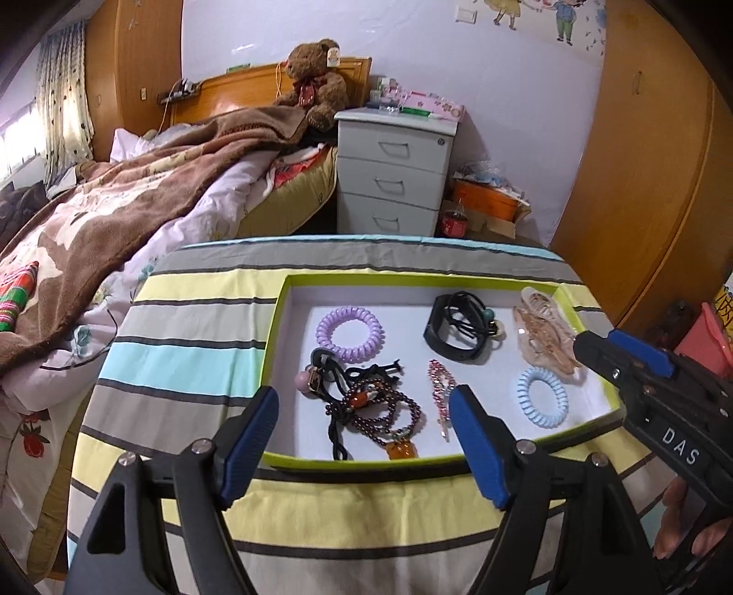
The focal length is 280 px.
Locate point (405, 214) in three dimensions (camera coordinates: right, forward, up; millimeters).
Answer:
(155, 972, 365)

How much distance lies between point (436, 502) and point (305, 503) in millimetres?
81

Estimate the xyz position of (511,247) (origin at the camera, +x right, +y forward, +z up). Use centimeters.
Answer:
(21.5, 35.9, 9.8)

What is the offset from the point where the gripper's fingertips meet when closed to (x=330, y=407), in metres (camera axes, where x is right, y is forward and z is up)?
(-0.020, 0.041, -0.024)

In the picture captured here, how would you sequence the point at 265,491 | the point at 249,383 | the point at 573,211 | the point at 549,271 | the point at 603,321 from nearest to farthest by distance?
the point at 265,491, the point at 249,383, the point at 603,321, the point at 549,271, the point at 573,211

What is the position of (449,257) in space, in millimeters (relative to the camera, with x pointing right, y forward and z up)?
(104, 322, 69)

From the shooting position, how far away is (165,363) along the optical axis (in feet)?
0.646

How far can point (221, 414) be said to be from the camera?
0.573 ft

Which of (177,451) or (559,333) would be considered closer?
(177,451)

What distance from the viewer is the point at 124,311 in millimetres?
339

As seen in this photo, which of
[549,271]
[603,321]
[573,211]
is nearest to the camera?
[603,321]

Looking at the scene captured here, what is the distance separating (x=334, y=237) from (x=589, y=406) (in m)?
0.335

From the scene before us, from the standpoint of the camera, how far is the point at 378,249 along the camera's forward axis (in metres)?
0.321

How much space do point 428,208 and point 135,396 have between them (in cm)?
97.4

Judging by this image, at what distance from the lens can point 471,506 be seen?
0.141 metres

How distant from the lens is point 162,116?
120.0 centimetres

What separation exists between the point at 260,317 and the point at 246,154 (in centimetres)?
66.4

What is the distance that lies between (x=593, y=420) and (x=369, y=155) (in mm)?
951

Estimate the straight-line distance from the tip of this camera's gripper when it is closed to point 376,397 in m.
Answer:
0.059

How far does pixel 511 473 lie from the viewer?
63 millimetres

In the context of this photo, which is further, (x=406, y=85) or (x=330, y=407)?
(x=406, y=85)

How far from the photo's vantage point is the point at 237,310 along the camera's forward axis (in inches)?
9.60

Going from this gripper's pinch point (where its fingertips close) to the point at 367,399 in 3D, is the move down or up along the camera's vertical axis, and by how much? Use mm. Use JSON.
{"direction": "down", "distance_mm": 20}

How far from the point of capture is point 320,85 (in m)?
0.812

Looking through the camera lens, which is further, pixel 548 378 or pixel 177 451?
pixel 548 378

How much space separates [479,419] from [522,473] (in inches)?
1.08

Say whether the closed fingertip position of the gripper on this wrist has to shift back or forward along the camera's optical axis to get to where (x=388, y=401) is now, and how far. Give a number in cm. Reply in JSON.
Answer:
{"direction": "forward", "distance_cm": 5.4}
